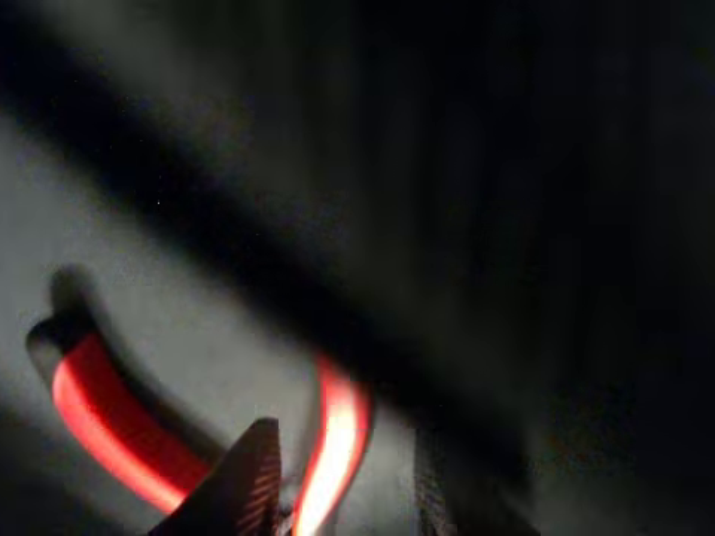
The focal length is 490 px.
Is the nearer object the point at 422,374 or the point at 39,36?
the point at 39,36

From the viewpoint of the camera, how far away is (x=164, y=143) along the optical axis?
8.9 centimetres

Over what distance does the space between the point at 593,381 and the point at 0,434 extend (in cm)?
14.8

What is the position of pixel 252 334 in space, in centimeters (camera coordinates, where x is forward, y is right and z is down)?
(10.5, -2.3, 1.4)

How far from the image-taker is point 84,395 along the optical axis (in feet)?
0.342

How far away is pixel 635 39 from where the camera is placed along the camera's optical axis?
0.077m

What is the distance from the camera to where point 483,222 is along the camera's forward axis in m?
0.091

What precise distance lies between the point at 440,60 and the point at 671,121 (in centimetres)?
4.0

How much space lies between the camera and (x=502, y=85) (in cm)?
8.1

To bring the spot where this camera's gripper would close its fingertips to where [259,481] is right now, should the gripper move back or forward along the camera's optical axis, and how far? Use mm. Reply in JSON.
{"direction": "back", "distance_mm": 19}

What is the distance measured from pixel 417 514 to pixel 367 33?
0.112 m

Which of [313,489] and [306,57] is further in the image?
[313,489]

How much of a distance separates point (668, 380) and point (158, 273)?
0.109 m

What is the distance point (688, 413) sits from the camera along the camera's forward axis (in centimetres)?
10.4

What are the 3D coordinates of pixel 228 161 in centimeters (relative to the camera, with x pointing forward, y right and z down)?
(9.0, -2.4, -2.0)

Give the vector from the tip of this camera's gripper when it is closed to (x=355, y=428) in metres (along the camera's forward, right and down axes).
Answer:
(0.005, 0.002, -0.001)

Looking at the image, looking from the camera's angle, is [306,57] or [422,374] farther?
[422,374]

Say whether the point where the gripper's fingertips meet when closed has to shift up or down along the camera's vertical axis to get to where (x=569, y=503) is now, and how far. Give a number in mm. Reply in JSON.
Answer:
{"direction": "down", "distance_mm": 22}

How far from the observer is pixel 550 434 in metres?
0.109

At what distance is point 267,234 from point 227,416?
4.9cm

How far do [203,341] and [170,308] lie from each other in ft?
0.034

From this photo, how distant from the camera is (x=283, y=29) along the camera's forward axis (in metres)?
0.080

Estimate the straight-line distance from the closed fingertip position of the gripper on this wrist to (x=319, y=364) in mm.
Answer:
19

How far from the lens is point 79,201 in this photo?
96 mm

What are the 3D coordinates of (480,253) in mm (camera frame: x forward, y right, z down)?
(93, 23, -3)
